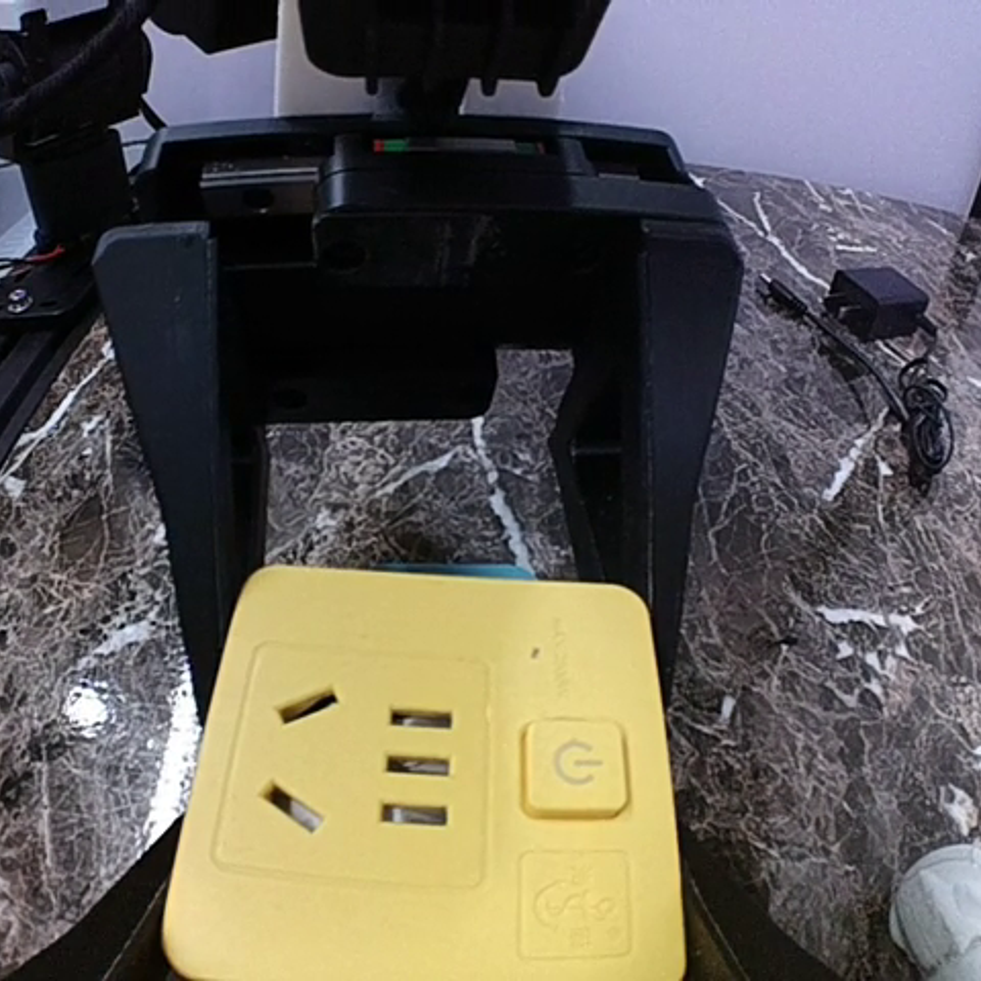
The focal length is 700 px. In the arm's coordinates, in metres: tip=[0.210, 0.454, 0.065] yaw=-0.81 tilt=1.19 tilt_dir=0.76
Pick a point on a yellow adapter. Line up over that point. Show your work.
Yellow adapter: pixel (434, 796)
Where the gripper would land: (424, 848)
Error right in the picture ≈ 0.001 m
Error up in the picture ≈ 0.000 m
Picture right, in the arm's axes = (cos(yaw), sin(yaw)) = (cos(-0.81), sin(-0.81)) = (0.689, -0.724)
Picture up, in the arm's axes = (-sin(yaw), cos(yaw)) = (0.724, 0.689)
Move = error right × picture right + error up × picture up = 0.001 × (0.689, -0.724) + 0.000 × (0.724, 0.689) = (0.001, -0.001) m
New position = tip + move = (0.210, 0.454) + (0.001, -0.001) = (0.211, 0.453) m
Length of the move = √(0.001² + (-0.001)²) = 0.001 m
Lined up already (within 0.02 m)? 0.001 < 0.02, so yes
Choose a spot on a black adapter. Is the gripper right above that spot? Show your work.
Black adapter: pixel (879, 305)
Where the gripper would land: (424, 848)
Error right in the picture ≈ 0.230 m
Error up in the picture ≈ 0.244 m
Picture right, in the arm's axes = (cos(yaw), sin(yaw)) = (cos(-0.81), sin(-0.81)) = (0.689, -0.724)
Picture up, in the arm's axes = (-sin(yaw), cos(yaw)) = (0.724, 0.689)
Move = error right × picture right + error up × picture up = 0.230 × (0.689, -0.724) + 0.244 × (0.724, 0.689) = (0.335, 0.002) m
New position = tip + move = (0.210, 0.454) + (0.335, 0.002) = (0.545, 0.456) m
Length of the move = √(0.335² + 0.002²) = 0.335 m
Lined up (within 0.02 m)? 0.335 ≥ 0.02, so no
